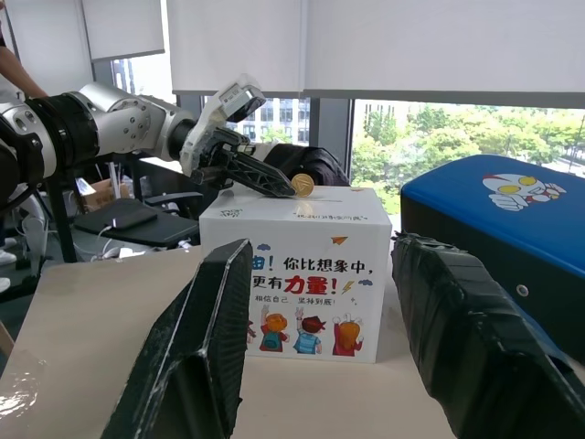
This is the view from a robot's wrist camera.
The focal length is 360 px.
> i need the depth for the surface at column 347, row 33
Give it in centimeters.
80.0 cm
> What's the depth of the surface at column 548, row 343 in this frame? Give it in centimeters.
6.1 cm
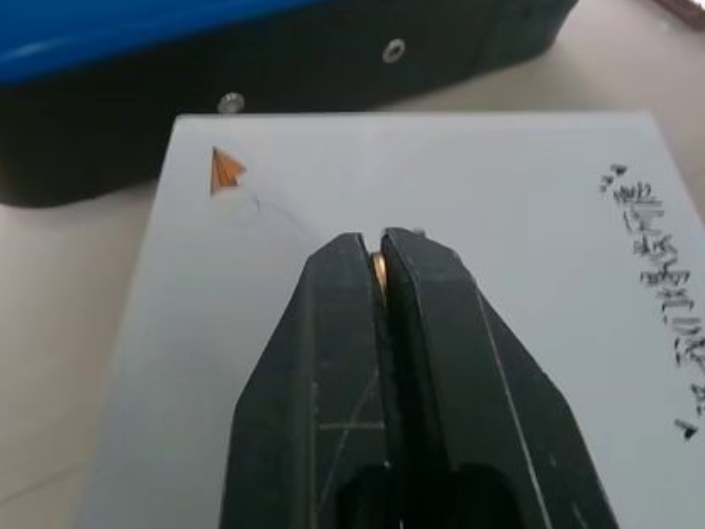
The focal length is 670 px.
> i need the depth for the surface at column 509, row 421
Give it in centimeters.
6.3 cm
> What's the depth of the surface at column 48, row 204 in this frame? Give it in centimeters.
29.3 cm
